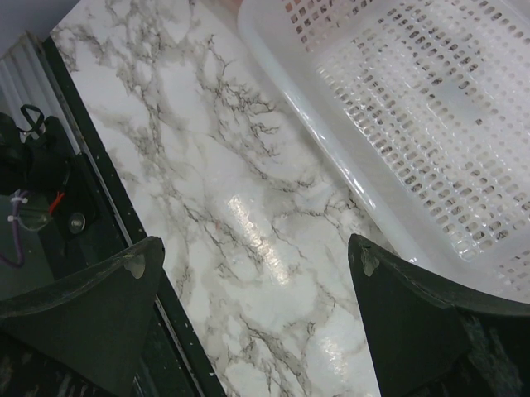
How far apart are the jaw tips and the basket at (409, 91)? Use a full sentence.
Right now, the basket at (409, 91) is 276 millimeters from the gripper tips.

